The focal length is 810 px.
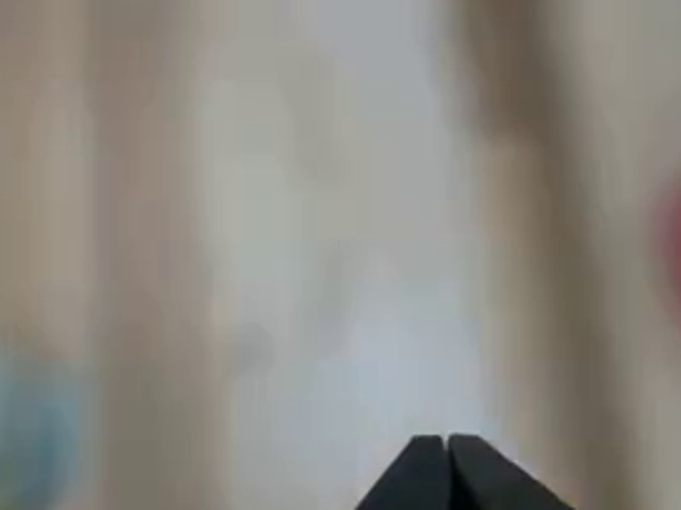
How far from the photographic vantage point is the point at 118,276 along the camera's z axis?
259 millimetres

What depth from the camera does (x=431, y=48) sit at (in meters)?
0.303

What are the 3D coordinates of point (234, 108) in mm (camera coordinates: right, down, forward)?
(-36, -49, 282)

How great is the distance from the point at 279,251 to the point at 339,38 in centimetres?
8.2

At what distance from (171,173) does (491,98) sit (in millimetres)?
118

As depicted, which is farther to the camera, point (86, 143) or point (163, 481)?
point (86, 143)

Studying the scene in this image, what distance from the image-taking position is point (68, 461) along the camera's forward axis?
0.788 feet

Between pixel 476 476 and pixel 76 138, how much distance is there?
0.707 ft

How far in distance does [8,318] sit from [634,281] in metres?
0.189

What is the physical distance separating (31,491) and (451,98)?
192mm

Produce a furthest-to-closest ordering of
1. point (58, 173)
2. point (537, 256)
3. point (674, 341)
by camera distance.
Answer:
point (537, 256)
point (58, 173)
point (674, 341)

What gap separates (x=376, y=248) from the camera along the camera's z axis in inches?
10.90

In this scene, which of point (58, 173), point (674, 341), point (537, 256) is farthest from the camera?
point (537, 256)

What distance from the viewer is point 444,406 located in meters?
0.265

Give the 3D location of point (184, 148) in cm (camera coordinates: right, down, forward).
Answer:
(-5.1, -3.4, 27.5)

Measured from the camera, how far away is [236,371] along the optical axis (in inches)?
10.10

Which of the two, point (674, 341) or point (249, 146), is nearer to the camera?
point (674, 341)

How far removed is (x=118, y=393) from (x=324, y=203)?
0.091 meters

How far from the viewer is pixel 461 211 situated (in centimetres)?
28.7

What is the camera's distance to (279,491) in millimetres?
248

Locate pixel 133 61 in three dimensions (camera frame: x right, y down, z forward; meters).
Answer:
(-0.068, -0.064, 0.281)

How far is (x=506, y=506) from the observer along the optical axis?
0.262ft

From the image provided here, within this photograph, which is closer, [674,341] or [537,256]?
[674,341]
